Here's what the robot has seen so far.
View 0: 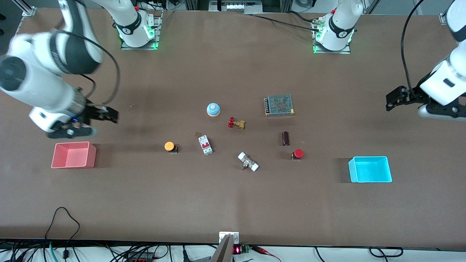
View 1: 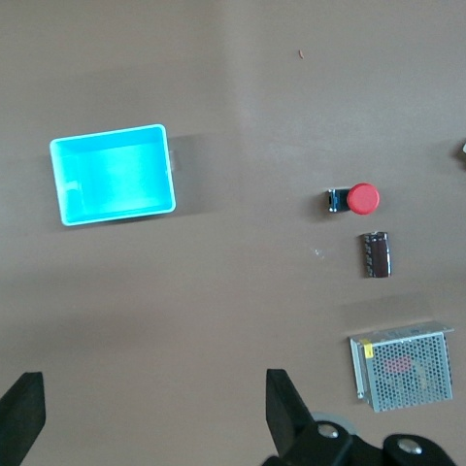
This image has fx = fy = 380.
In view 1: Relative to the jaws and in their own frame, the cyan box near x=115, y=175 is 3.3 inches left, 4.6 inches up and 15.0 inches forward.
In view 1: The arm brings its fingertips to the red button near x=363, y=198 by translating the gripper 9.1 inches right, 3.3 inches up and 11.7 inches forward.
